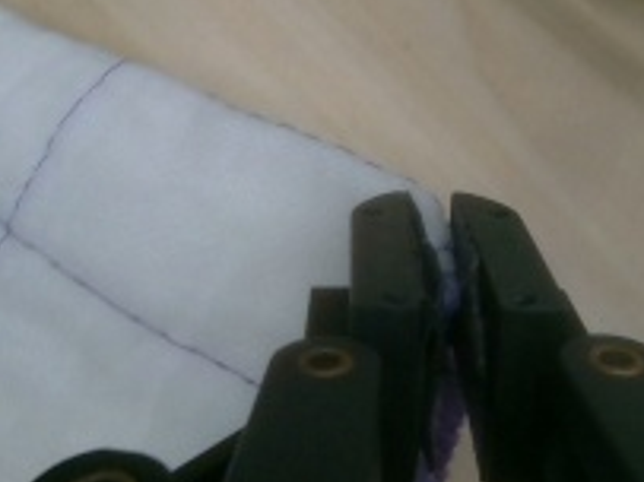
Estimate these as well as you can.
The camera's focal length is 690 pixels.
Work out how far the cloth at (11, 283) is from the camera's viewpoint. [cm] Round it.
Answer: Somewhere near 14 cm.
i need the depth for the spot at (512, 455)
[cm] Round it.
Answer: Roughly 8 cm.
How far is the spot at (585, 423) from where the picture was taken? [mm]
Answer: It's about 61 mm away.
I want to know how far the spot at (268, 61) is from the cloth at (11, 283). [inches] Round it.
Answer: About 3 in, straight-line.
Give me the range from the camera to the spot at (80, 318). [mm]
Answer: The camera is 132 mm from the spot at (80, 318).
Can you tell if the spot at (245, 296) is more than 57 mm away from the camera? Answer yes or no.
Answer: Yes
